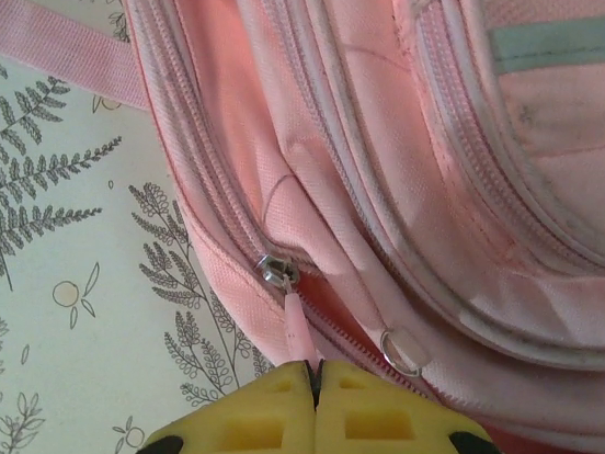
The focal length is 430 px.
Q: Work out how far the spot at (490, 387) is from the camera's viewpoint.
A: About 4.3 in
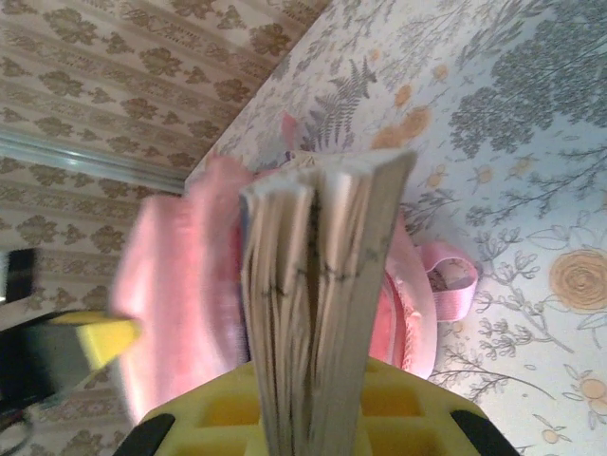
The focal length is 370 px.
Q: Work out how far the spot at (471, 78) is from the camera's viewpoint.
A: About 12.7 in
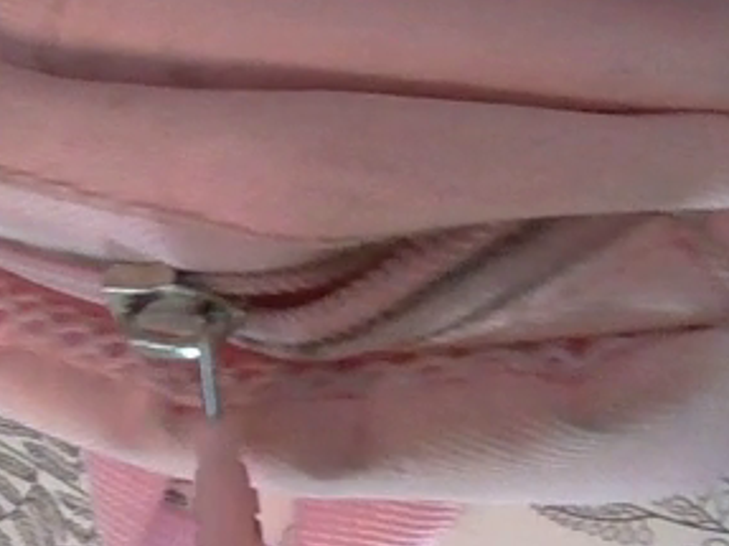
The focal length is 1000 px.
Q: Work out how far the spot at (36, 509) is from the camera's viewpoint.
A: About 6.7 in
